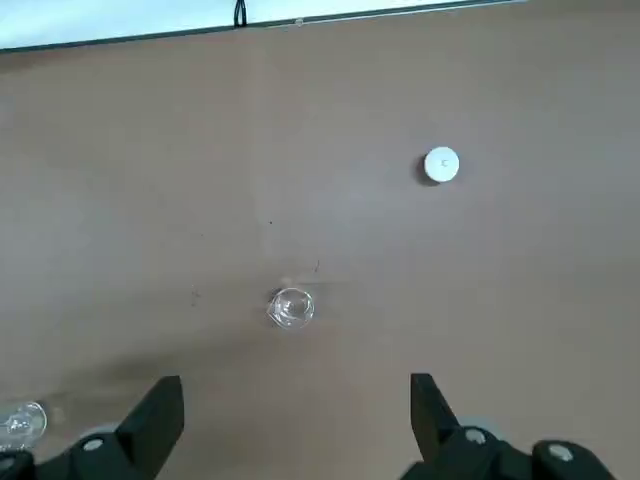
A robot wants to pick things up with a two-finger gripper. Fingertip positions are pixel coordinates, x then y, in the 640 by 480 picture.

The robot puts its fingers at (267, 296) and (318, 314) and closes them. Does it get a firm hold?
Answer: Yes

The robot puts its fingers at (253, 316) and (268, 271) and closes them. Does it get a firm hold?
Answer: No

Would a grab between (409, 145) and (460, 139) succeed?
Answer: No

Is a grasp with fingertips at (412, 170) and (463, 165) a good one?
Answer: Yes

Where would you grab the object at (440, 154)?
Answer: [[413, 160], [462, 169]]

